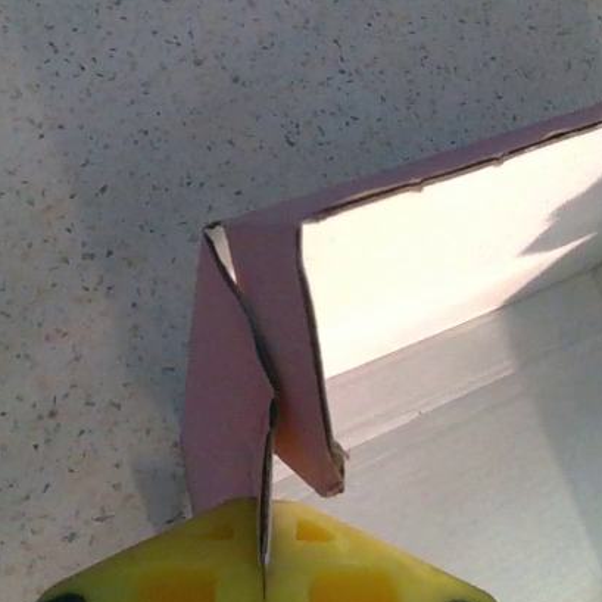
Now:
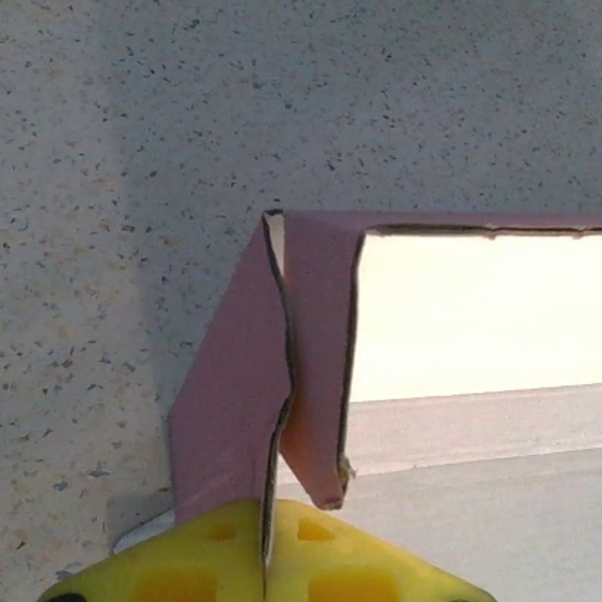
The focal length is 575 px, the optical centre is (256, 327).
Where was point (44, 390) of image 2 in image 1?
[35, 446]
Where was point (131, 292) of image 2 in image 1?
[103, 325]
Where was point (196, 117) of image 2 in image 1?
[138, 113]
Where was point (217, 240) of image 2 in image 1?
[182, 251]
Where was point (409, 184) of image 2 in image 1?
[376, 146]
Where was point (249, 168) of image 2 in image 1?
[204, 162]
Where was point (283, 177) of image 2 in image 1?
[241, 165]
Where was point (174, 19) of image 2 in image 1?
out of view
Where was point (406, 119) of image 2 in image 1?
[365, 70]
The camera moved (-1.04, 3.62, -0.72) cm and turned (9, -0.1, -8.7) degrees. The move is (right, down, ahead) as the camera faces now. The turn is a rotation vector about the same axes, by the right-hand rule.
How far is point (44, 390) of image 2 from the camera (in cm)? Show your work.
Match in image 1: (35, 446)
Lens distortion: small
With the camera's turn undone = (35, 446) rotated by (-9, 0.1, 8.7) degrees = (4, 507)
Parallax in y = 507 - 390 = 117 px
Pixels from centre = 507 - 327 = 180 px
Depth = (focal length × move down - pixels from centre × move ahead) / parallax = (575 × 3.62 - 180 × (-0.72)) / 117 = (2081.5 - (-129.6)) / 117 = 2211.1 / 117 = 18.9 cm
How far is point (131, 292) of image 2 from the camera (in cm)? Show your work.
Match in image 1: (103, 325)
Lens distortion: small
With the camera's turn undone = (103, 325) rotated by (-9, 0.1, 8.7) degrees = (98, 392)
Parallax in y = 392 - 292 = 100 px
Pixels from centre = 392 - 327 = 65 px
Depth = (focal length × move down - pixels from centre × move ahead) / parallax = (575 × 3.62 - 65 × (-0.72)) / 100 = (2081.5 - (-46.8)) / 100 = 2128.3 / 100 = 21.3 cm
